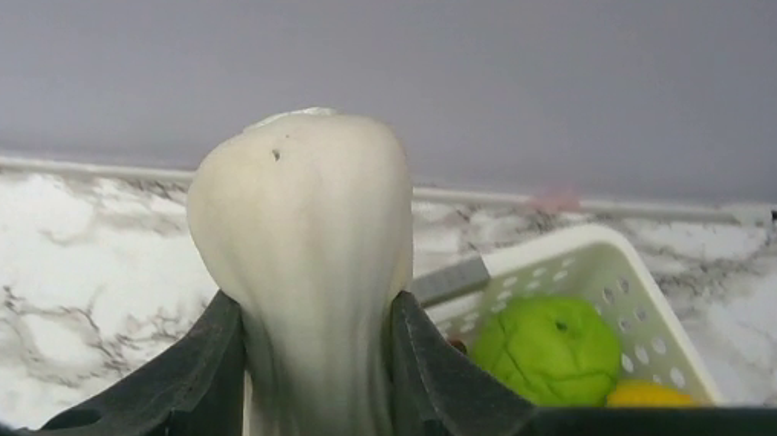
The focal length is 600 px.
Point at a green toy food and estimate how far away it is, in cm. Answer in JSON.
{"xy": [549, 346], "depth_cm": 25.5}
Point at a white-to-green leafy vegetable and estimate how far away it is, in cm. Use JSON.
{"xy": [302, 204], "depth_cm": 12.4}
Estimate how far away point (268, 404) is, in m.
0.129
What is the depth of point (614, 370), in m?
0.254
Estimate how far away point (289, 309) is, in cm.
12.5
